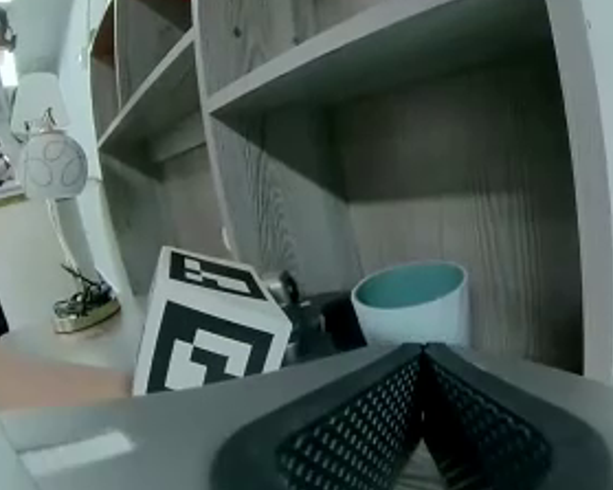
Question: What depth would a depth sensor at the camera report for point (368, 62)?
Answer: About 17.5 cm

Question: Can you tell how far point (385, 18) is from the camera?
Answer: About 11.8 cm

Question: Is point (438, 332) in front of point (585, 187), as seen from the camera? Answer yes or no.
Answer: No

